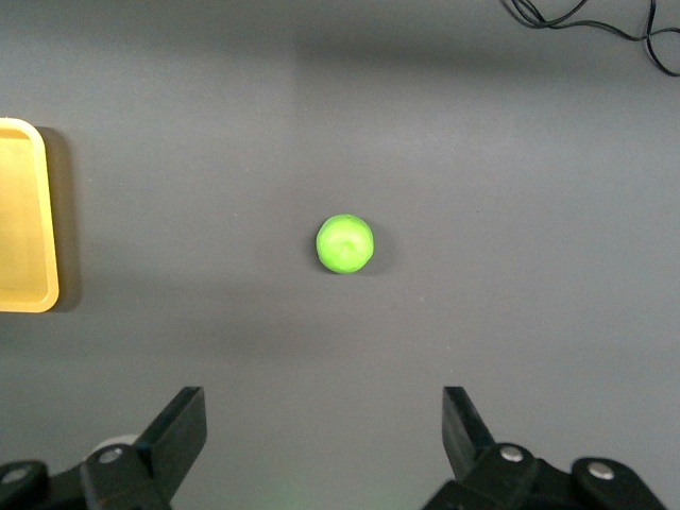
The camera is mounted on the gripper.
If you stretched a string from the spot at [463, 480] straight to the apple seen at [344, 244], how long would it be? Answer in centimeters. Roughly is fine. approximately 43cm
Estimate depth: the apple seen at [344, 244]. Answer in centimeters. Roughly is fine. approximately 51cm
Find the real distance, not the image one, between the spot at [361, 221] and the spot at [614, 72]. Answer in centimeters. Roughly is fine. approximately 39cm
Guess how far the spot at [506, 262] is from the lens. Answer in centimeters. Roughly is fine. approximately 59cm
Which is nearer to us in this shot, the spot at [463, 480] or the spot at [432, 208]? the spot at [463, 480]
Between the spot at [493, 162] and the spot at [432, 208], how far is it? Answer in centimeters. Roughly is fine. approximately 10cm
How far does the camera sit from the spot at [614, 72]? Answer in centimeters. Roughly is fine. approximately 54cm
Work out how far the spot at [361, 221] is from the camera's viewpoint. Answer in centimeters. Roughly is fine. approximately 55cm
